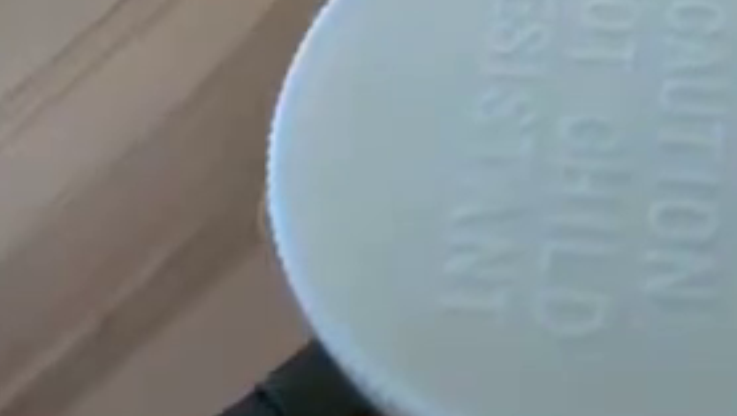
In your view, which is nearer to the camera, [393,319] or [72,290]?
[393,319]

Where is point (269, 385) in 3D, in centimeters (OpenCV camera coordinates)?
(-0.8, 1.6, 7.9)

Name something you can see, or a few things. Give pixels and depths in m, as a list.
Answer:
- white cap [600, 170]: 0.059 m

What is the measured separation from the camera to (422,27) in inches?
2.66

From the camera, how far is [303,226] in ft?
0.208

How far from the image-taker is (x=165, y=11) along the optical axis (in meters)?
0.178

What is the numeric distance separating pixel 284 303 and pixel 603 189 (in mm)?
93

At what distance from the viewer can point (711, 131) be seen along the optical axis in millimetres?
58

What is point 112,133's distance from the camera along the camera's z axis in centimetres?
17.3

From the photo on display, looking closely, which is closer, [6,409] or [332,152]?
[332,152]

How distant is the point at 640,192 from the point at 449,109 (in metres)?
0.016

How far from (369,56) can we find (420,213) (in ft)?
0.046

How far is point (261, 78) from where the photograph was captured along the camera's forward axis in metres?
0.163

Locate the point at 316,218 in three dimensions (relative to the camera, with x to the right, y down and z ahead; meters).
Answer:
(-0.003, 0.001, 0.064)

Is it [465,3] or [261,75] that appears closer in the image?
[465,3]

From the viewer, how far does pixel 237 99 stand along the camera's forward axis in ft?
0.537

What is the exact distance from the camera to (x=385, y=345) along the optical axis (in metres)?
0.059
